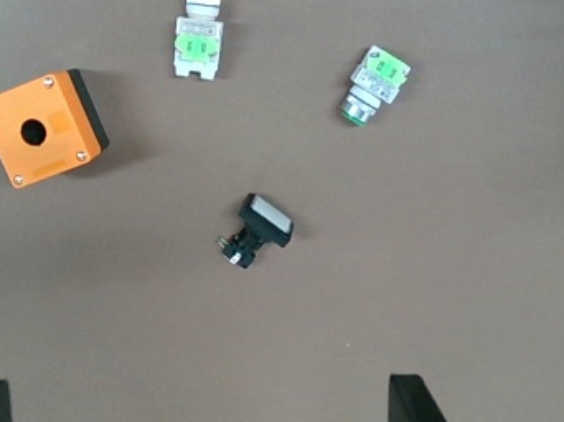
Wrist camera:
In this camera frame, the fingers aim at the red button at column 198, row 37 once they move up.
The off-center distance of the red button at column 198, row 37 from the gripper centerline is 3 centimeters to the left.
